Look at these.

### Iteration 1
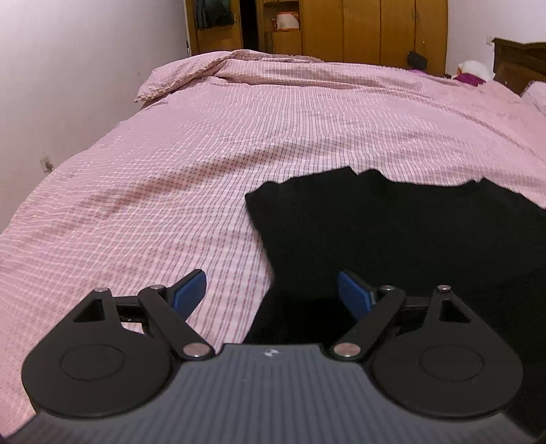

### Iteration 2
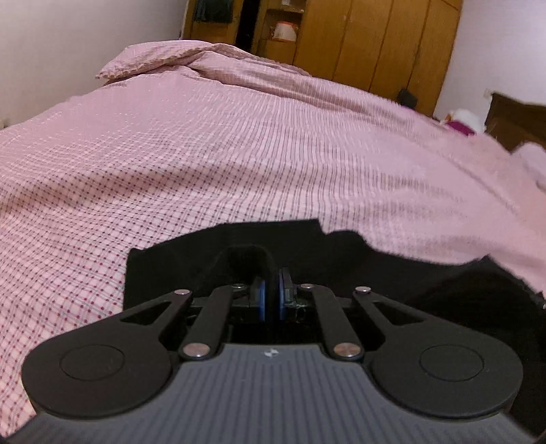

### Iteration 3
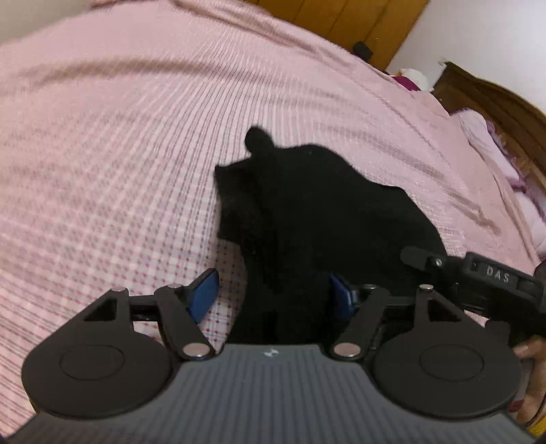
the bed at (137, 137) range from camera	20.8 centimeters
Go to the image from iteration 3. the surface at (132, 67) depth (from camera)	27.2 centimeters
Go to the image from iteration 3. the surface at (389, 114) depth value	67.3 centimeters
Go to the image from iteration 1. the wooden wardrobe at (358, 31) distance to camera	199.2 centimeters
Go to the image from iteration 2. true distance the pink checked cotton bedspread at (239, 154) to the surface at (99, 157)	16.4 centimeters
